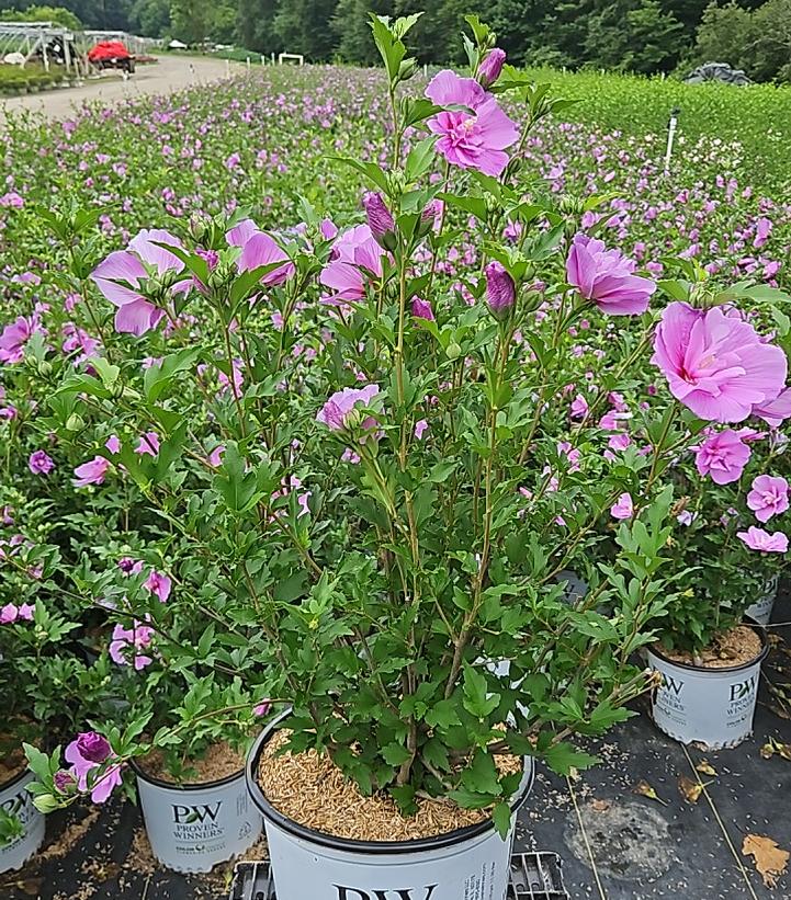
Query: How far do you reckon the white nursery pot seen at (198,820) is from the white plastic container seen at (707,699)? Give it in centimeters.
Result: 123.5cm
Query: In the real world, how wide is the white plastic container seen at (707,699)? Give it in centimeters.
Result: 25.2cm
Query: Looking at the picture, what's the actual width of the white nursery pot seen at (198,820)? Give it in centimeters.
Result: 24.8cm
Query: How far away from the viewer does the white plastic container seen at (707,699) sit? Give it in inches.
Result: 133.4in
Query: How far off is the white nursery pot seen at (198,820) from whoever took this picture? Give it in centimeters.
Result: 296.7cm
